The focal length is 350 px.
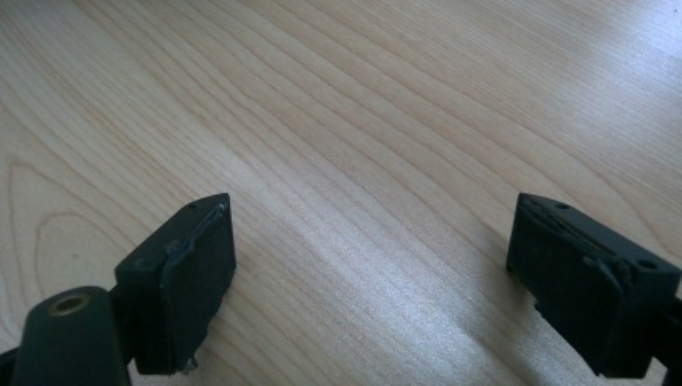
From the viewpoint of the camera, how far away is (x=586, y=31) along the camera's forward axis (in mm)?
151

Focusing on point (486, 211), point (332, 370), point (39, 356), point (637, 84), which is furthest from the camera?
point (637, 84)

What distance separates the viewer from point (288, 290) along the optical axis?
100 millimetres

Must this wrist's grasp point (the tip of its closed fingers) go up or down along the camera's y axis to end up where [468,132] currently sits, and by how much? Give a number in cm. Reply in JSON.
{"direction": "up", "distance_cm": 2.8}

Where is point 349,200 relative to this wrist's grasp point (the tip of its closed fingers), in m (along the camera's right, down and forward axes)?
(-0.006, -0.004, 0.001)

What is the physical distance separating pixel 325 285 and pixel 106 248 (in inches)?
2.67

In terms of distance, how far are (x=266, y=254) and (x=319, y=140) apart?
4.5cm

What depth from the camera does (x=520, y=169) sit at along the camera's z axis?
118 millimetres

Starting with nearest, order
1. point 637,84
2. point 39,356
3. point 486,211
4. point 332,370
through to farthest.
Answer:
point 39,356
point 332,370
point 486,211
point 637,84

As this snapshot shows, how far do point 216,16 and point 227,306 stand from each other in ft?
0.426

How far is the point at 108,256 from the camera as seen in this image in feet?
0.344

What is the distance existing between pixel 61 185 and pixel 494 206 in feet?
0.469

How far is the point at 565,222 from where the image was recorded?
0.068 m

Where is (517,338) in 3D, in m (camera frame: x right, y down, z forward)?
(0.047, 0.039, 0.093)

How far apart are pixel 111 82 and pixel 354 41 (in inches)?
3.96

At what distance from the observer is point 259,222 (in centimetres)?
11.0

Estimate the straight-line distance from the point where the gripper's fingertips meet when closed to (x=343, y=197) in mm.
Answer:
9

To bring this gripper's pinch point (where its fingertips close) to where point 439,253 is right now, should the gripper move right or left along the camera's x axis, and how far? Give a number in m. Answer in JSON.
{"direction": "right", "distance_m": 0.021}

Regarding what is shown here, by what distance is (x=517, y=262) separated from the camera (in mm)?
96

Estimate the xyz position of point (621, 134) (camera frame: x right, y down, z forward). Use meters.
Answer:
(0.101, -0.021, 0.125)

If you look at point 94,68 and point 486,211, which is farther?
point 94,68

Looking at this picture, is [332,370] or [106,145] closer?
[332,370]

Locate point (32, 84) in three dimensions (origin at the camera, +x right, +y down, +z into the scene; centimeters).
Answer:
(-12.3, -4.3, 13.9)

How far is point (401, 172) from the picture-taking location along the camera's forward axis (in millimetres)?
118

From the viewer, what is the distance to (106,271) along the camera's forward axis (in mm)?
103

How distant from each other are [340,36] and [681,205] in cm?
13.6
